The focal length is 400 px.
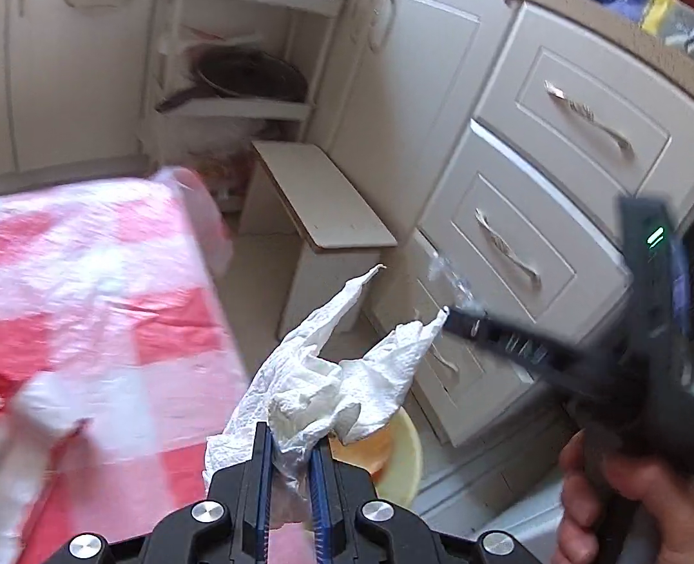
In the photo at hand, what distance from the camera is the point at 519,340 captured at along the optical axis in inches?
6.36

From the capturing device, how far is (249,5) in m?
0.813

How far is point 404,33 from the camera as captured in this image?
25.02 inches

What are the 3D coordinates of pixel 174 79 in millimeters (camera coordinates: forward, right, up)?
(772, -373, 485)

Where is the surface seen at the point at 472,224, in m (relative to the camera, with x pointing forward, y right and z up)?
(0.594, 0.195, 0.092)

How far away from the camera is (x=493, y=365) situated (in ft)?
1.889

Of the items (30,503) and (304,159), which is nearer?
(30,503)

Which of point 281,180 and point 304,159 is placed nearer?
point 281,180

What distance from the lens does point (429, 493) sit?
66.2cm

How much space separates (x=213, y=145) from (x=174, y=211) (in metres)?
0.654

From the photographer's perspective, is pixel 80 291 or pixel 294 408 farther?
pixel 80 291

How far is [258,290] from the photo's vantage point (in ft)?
2.865

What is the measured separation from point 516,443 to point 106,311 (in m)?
0.895

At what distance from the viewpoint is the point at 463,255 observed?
61.7cm

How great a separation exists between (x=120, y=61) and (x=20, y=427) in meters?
0.969

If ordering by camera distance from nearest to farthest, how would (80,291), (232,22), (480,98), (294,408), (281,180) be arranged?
(294,408)
(80,291)
(480,98)
(281,180)
(232,22)

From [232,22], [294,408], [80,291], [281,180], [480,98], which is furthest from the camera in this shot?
[232,22]

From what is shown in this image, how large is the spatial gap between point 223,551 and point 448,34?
2.341 ft

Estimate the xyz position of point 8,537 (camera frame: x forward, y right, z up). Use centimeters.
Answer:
(10.6, -15.8, -11.9)

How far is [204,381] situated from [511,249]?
18.42 inches

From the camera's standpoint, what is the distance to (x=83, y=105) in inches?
30.83

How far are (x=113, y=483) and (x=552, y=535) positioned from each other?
0.440m

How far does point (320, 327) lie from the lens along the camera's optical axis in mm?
146
